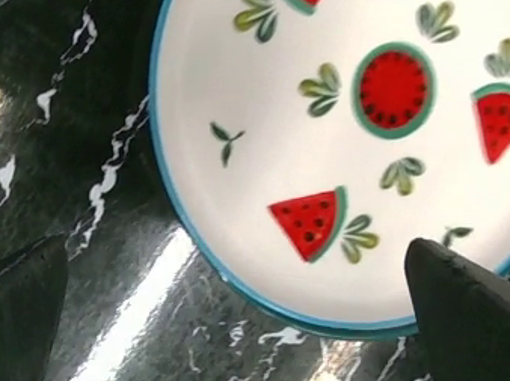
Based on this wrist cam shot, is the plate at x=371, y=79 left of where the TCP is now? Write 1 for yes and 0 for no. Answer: 0
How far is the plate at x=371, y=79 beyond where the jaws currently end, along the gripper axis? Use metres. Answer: Around 0.114 m
